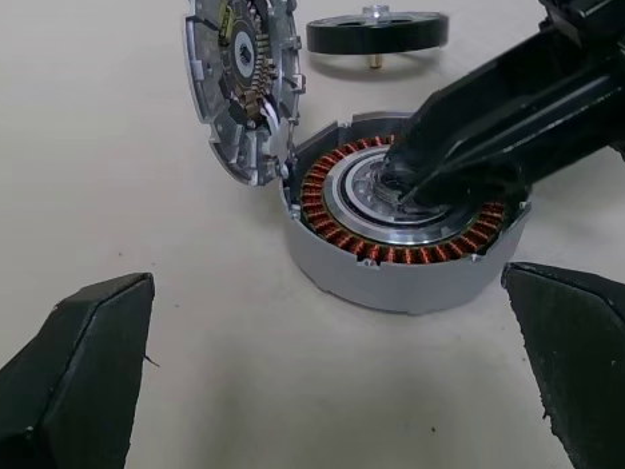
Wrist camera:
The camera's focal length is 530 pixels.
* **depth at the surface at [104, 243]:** 0.192 m.
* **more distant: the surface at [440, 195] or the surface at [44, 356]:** The surface at [440, 195].
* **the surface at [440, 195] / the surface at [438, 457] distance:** 0.078 m.
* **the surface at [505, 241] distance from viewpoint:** 0.166 m.
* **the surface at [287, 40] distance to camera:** 0.190 m.
